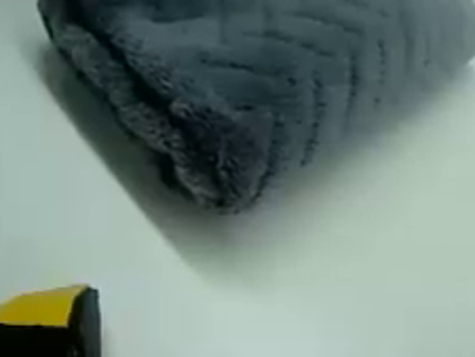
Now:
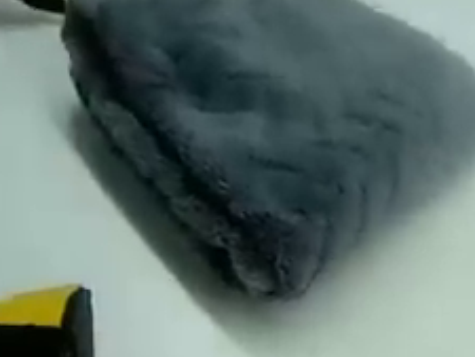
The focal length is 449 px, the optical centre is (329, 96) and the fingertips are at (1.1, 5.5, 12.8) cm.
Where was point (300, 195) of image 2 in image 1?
[246, 90]
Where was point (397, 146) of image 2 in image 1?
[359, 44]
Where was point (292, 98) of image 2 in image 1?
[247, 2]
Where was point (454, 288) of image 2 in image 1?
[431, 204]
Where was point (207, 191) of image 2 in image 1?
[153, 94]
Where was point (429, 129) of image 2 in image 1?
[396, 30]
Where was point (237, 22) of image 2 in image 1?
out of view
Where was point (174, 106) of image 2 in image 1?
[128, 18]
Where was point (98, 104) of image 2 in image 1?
[59, 29]
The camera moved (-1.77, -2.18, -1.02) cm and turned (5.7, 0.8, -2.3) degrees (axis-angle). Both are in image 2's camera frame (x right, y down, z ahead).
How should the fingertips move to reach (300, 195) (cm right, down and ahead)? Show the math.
In image 1: (246, 90)
Lens distortion: small
Corrected for the turn = (246, 90) rotated by (-5.7, -0.8, 2.3) degrees = (239, 131)
Shift in y = 131 − 195 = -64 px
Pixels from centre = 131 − 96 = 35 px
Depth = (focal length × move down − pixels from centre × move ahead) / shift = (449 × (-2.18) − 35 × (-1.02)) / (-64) = (-978.82 − (-35.7)) / (-64) = -943.12 / (-64) = 14.7 cm
Right of the camera = (x − centre x) × depth / focal length = (300 − 329) × 14.7 / 449 = -0.9 cm
Down from the camera = (y − centre y) × depth / focal length = (195 − 96) × 14.7 / 449 = 3.2 cm
From the fingertips = (right, down, depth) − fingertips = (-0.9, 3.2, 14.7) − (1.1, 5.5, 12.8) = (-2.0, -2.3, 1.9) cm
Would the fingertips close on that exact spot? no
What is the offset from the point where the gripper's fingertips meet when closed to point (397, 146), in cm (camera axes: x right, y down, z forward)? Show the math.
In image 1: (359, 44)
Lens distortion: small
Corrected for the turn = (359, 44) rotated by (-5.7, -0.8, 2.3) degrees = (354, 90)
Shift in y = 90 − 146 = -56 px
Pixels from centre = 90 − 96 = -6 px
Depth = (focal length × move down − pixels from centre × move ahead) / shift = (449 × (-2.18) − (-6) × (-1.02)) / (-56) = (-978.82 − 6.12) / (-56) = -984.94 / (-56) = 17.6 cm
Right of the camera = (x − centre x) × depth / focal length = (397 − 329) × 17.6 / 449 = 2.7 cm
Down from the camera = (y − centre y) × depth / focal length = (146 − 96) × 17.6 / 449 = 2.0 cm
From the fingertips = (right, down, depth) − fingertips = (2.7, 2.0, 17.6) − (1.1, 5.5, 12.8) = (1.6, -3.5, 4.8) cm
Would the fingertips close on that exact spot? no
